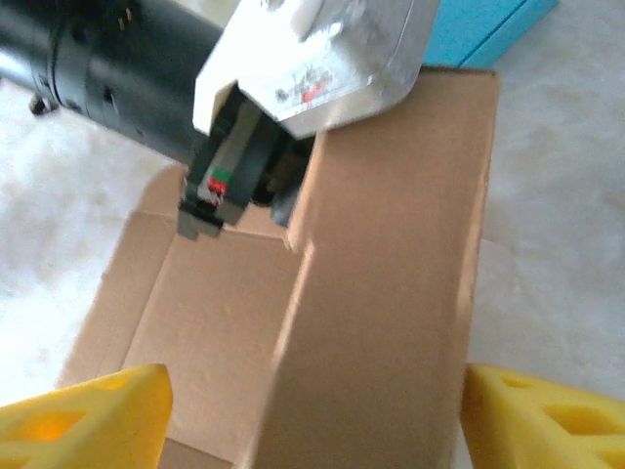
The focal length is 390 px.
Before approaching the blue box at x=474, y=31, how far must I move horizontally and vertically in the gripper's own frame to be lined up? right by 104 mm, up by 86 mm
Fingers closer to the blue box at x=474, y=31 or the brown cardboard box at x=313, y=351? the brown cardboard box
